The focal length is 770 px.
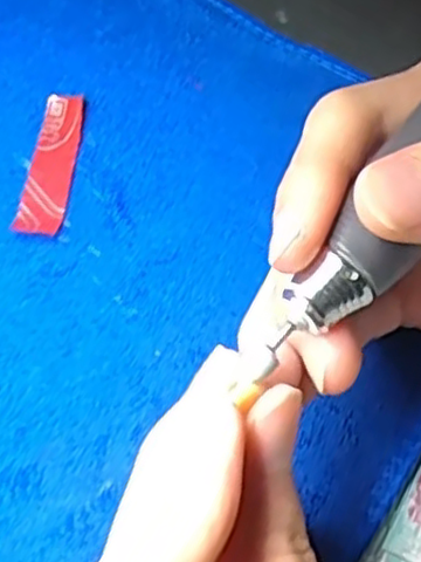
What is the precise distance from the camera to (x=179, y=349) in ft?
0.772

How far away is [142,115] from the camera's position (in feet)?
0.899

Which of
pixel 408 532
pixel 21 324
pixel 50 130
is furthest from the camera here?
pixel 50 130

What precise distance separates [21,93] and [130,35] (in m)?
0.046

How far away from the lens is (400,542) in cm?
20.6

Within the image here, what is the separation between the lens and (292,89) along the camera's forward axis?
0.911 ft

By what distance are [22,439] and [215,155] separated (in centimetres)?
10.7

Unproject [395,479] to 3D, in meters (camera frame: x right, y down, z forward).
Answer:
(0.050, 0.052, 0.215)

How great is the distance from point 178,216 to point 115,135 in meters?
0.040

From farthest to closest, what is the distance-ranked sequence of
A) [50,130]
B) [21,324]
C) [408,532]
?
[50,130], [21,324], [408,532]

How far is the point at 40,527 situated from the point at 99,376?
0.040 metres

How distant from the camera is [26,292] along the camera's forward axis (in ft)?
0.803

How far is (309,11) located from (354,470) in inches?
7.04

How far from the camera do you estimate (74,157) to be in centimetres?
26.5

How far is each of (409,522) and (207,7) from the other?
19.9 cm

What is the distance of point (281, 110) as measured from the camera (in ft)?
0.899

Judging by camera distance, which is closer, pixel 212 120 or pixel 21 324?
pixel 21 324

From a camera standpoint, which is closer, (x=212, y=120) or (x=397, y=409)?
(x=397, y=409)

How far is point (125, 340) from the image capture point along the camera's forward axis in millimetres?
237

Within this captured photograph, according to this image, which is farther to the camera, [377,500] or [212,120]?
[212,120]

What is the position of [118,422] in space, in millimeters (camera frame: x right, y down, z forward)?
(-24, 37, 227)

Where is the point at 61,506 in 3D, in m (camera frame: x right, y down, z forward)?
(-0.037, 0.055, 0.218)

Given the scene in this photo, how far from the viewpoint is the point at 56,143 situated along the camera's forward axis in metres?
0.267
